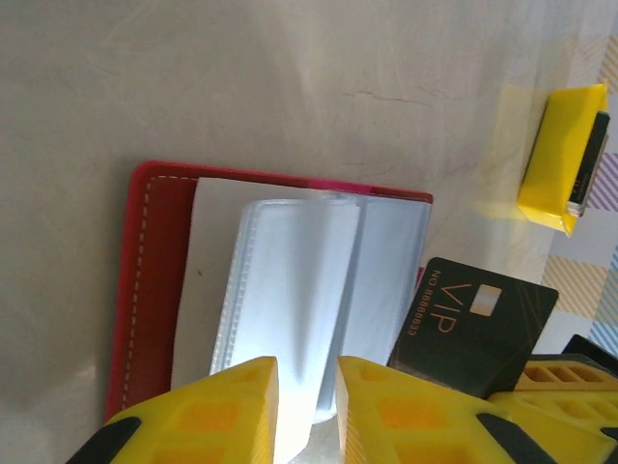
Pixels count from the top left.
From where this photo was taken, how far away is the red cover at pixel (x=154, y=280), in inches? 3.6 inches
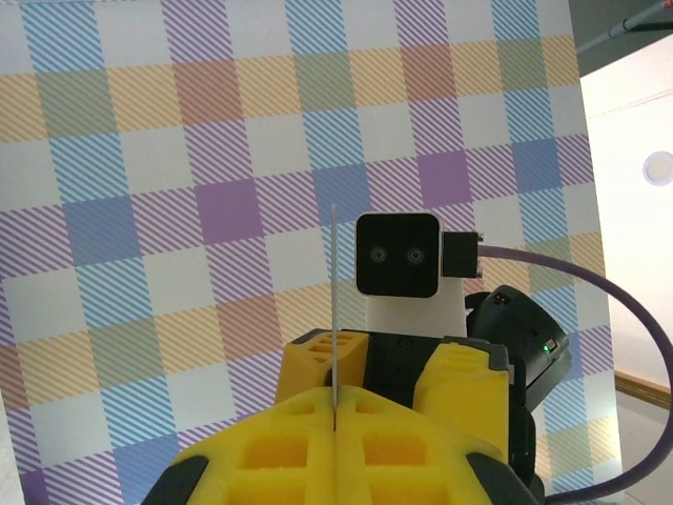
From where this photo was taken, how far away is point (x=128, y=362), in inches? 23.1 inches
